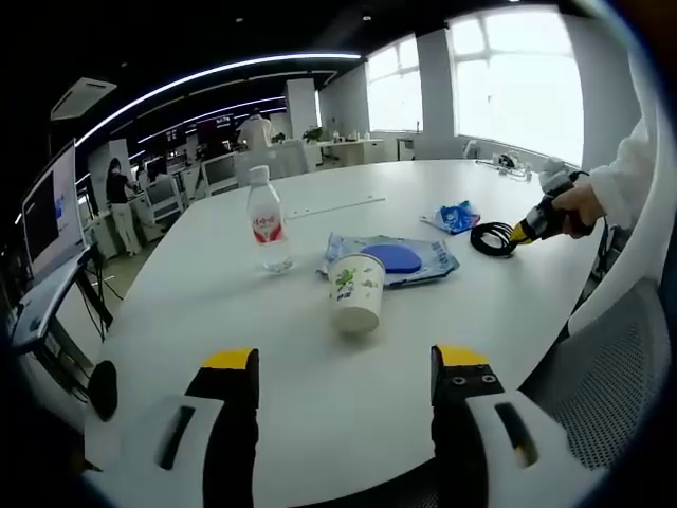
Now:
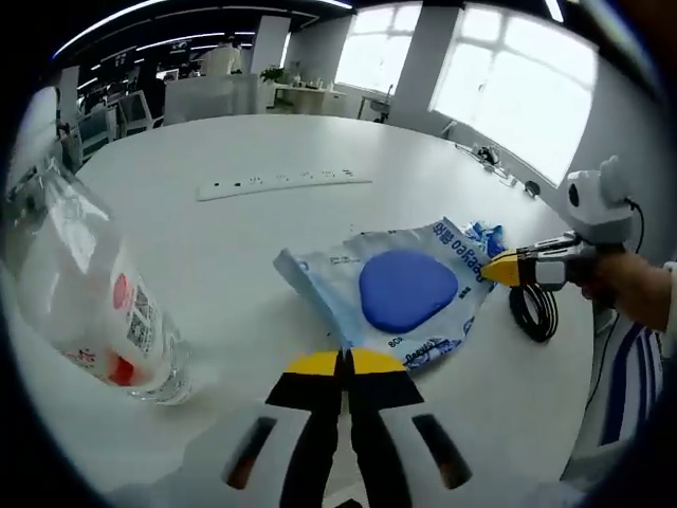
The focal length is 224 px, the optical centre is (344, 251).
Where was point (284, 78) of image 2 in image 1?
[324, 136]
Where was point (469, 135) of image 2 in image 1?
[493, 149]
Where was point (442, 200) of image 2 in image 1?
[435, 200]
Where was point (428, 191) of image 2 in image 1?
[426, 197]
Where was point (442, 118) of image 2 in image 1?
[466, 139]
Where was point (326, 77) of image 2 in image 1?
[361, 128]
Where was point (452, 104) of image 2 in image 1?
[471, 124]
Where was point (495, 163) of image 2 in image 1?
[515, 166]
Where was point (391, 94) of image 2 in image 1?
[421, 130]
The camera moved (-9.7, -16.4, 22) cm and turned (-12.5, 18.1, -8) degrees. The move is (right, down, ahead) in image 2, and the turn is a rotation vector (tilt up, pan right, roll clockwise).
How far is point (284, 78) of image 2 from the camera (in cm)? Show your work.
Match in image 1: (324, 136)
Lens distortion: too large to triangulate
Depth by eye ≈ 254.5 cm
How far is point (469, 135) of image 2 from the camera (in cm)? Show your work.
Match in image 1: (493, 149)
Lens distortion: too large to triangulate
Depth by eye ≈ 186.5 cm
